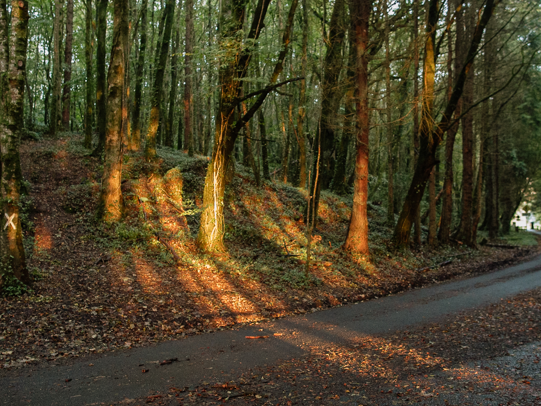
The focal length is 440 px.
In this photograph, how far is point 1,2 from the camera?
381 inches

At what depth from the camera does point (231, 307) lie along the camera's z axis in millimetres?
8736

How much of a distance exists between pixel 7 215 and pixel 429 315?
8.19 meters

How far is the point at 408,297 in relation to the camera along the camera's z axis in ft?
33.2

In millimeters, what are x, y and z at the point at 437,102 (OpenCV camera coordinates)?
(8487, -5079, 22124)

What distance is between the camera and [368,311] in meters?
8.74

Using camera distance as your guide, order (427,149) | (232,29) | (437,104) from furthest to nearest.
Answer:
(437,104)
(427,149)
(232,29)

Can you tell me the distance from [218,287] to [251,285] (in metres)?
0.85

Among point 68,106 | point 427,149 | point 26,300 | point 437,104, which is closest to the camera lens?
point 26,300

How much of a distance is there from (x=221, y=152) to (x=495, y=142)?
19366 millimetres

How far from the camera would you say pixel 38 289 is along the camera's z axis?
847 centimetres

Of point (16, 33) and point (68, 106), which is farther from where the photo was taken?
point (68, 106)

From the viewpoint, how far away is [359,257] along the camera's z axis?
43.0ft

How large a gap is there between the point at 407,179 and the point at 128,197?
56.1 feet

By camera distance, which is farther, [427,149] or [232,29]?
[427,149]

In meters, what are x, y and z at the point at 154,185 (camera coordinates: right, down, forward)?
(-4.04, -0.61, 15.48)

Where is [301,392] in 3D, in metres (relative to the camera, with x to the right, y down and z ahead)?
(0.34, 2.05, 4.67)

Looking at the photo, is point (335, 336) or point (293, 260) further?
point (293, 260)

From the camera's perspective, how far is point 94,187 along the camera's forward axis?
50.0ft

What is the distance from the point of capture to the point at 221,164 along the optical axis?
12030 mm

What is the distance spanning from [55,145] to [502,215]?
102 ft

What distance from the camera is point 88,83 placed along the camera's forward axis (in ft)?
63.9

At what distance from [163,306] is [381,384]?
4830 mm
